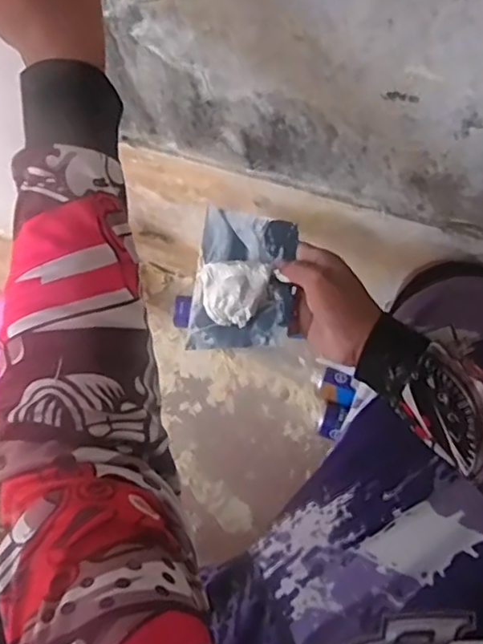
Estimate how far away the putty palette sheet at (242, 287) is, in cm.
59.8
